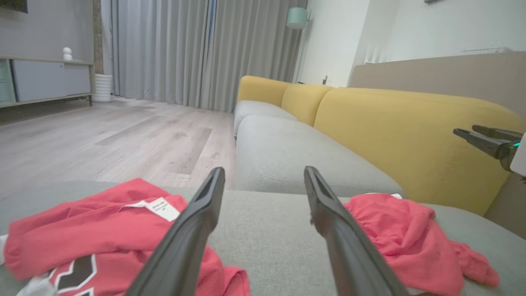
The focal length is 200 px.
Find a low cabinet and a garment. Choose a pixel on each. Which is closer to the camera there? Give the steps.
Low cabinet: at (44, 78), depth ≈ 159.9 cm
Garment: at (394, 230), depth ≈ 28.2 cm
Comparison: 28.2 < 159.9
Closer: garment
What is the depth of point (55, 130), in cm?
145.2
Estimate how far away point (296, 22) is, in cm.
275.2
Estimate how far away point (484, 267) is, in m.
0.255
